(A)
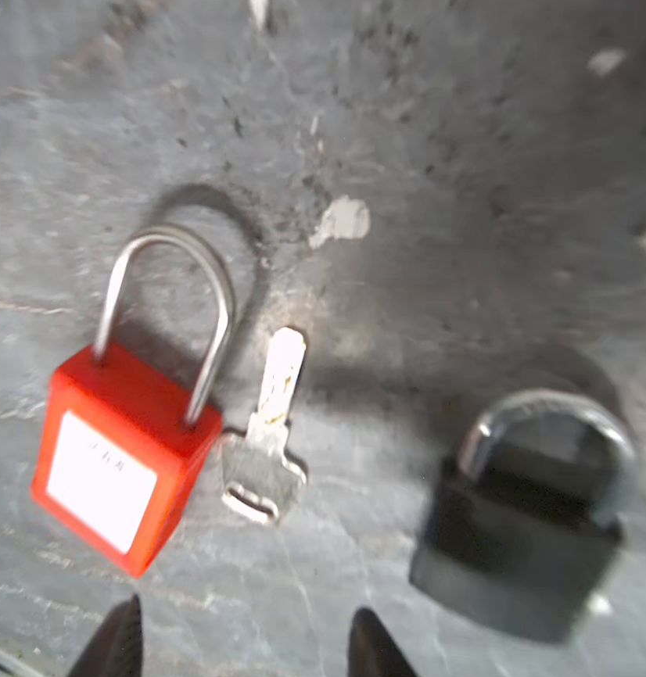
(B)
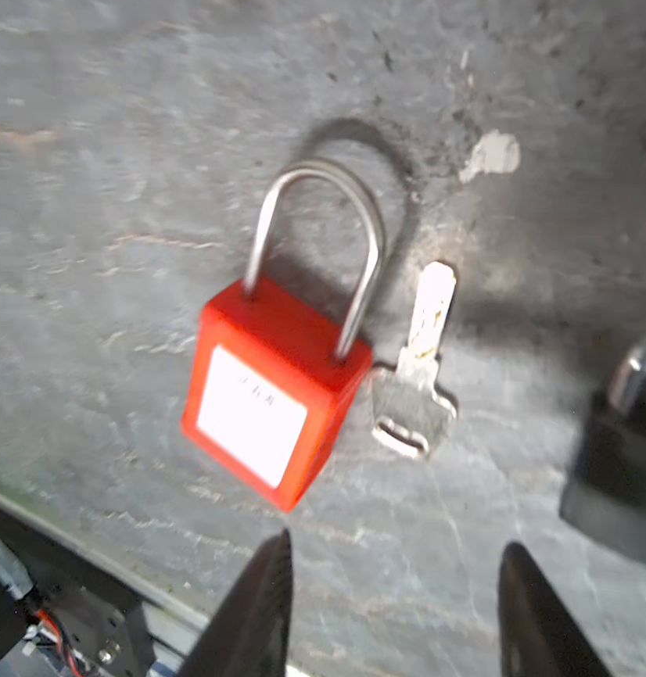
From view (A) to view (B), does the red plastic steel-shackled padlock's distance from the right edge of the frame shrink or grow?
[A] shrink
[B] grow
A

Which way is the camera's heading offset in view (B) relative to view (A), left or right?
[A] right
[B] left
B

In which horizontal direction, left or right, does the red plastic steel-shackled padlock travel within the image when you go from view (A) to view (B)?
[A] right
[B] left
A

